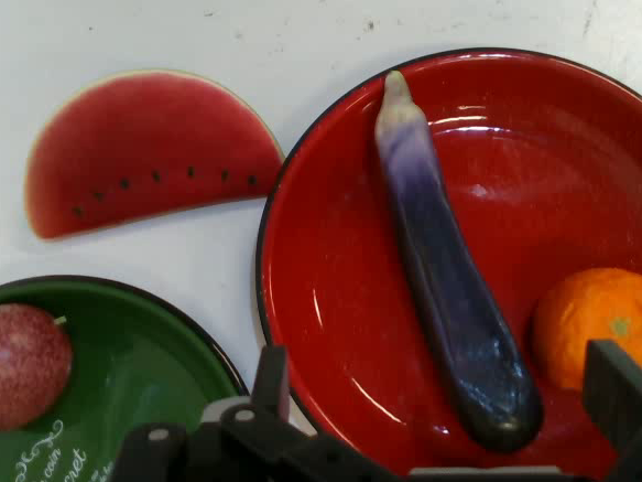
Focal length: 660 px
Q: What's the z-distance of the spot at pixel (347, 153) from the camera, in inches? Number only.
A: 15.2
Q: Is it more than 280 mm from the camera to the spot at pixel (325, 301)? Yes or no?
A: Yes
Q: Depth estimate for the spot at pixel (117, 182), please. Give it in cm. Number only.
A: 37.7
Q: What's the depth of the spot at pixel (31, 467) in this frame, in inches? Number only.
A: 13.6
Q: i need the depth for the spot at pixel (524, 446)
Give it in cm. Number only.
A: 32.6
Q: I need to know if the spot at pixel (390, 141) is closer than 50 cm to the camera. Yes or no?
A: Yes
